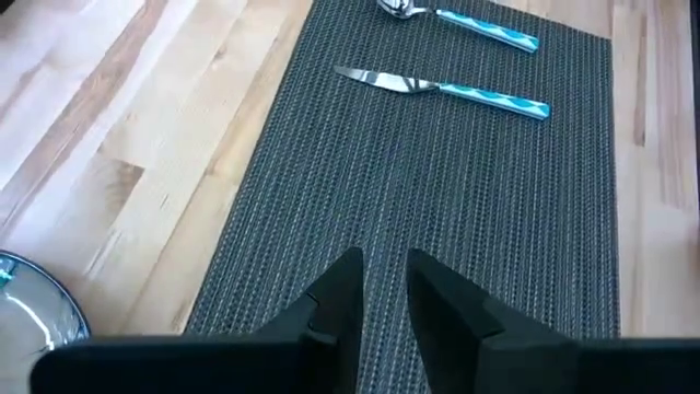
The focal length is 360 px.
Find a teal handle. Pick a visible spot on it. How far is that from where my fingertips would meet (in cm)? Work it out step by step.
Where the fingertips would meet: pixel (386, 262), depth ≈ 11.0 cm
Teal handle: pixel (533, 108), depth ≈ 38.4 cm
Ahead = object depth - fingertip depth = 38.4 - 11.0 = 27.4 cm
Right of the fingertips ≈ 18.6 cm
Down from the fingertips ≈ -11.9 cm
Total distance = √(ahead² + right² + down²) = √(27.4² + 18.6² + (-11.9)²) = 35.2 cm
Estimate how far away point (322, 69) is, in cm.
37.1
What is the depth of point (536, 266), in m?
0.330
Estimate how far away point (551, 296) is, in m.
0.322
